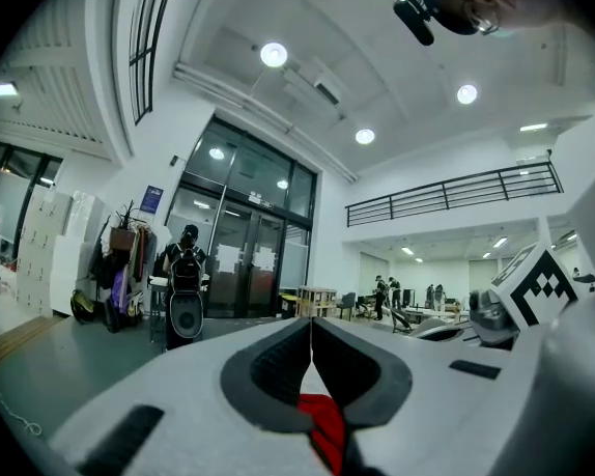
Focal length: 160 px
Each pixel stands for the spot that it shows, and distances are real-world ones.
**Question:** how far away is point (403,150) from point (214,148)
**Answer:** about 5.38 m

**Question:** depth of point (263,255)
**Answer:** about 3.60 m

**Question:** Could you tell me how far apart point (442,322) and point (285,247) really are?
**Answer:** about 3.52 m

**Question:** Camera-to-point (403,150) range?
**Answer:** about 3.99 m

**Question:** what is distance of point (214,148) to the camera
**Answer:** about 3.16 m

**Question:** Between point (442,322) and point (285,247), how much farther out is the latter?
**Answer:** about 3.13 m

